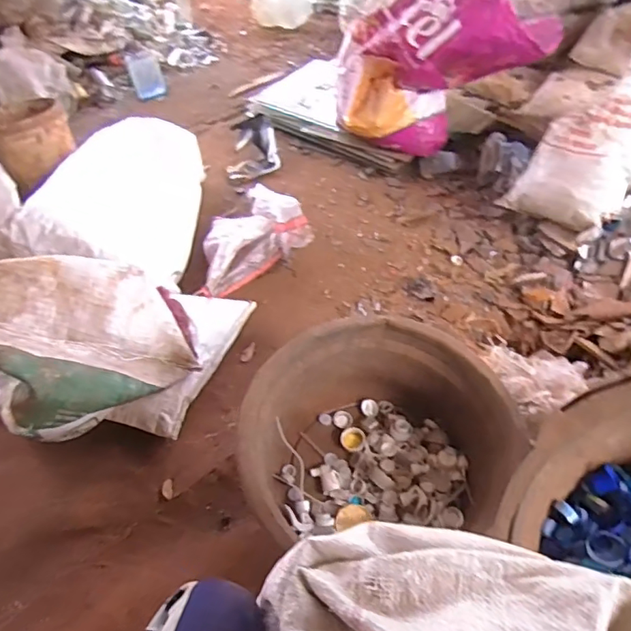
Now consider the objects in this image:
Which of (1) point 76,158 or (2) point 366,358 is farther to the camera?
(1) point 76,158

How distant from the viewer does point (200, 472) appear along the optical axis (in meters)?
1.17

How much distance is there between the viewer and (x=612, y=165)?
1448mm

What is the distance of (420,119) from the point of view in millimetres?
1900

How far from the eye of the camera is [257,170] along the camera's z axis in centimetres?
213.1

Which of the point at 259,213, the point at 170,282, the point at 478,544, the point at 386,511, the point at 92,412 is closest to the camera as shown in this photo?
the point at 478,544

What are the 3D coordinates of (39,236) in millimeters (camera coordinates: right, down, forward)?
(-737, -196, 1433)

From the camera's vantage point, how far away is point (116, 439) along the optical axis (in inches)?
47.63

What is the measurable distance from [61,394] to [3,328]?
17.4 cm

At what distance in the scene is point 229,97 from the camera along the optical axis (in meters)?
2.66

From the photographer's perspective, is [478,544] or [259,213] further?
[259,213]

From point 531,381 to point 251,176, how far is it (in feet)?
4.71

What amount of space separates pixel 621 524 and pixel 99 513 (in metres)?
1.04

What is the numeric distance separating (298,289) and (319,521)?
806 mm

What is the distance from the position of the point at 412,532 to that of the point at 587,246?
3.919 feet

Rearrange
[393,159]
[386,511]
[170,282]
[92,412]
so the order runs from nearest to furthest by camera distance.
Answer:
[386,511] < [92,412] < [170,282] < [393,159]

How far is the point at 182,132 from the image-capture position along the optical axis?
2.03 meters

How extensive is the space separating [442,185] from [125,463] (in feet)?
4.70

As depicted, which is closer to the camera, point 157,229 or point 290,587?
point 290,587

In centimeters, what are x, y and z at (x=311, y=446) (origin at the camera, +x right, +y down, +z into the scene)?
(-1.1, 29.0, 110.2)

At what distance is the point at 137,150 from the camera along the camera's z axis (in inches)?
74.83

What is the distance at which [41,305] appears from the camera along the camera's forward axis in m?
1.12

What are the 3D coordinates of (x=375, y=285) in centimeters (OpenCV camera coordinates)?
(18.0, -7.5, 162.0)
